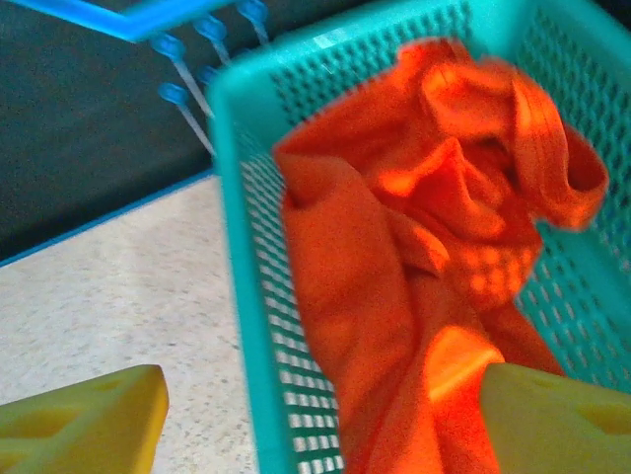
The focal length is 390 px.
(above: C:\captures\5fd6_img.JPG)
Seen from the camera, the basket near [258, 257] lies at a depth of 8.8 inches.
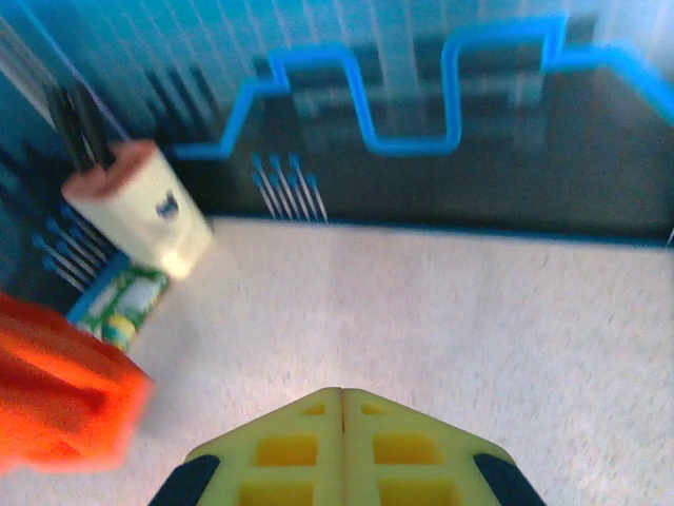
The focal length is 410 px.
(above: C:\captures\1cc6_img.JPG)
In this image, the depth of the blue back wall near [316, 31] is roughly 18.8 inches.
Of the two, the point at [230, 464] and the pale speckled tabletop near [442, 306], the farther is the pale speckled tabletop near [442, 306].
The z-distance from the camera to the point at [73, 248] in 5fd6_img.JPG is 15.6 inches.
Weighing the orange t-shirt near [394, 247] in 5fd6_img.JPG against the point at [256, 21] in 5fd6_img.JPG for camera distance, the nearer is the orange t-shirt near [394, 247] in 5fd6_img.JPG.
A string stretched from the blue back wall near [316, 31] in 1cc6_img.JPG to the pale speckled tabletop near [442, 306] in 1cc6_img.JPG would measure 14.9 inches.
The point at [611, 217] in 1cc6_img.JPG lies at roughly 21.1 inches from the camera.
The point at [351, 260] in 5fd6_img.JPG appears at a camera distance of 8.3 inches.
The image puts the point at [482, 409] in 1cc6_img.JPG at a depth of 18.3 inches.
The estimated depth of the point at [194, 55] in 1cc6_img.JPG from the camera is 22.1 inches.
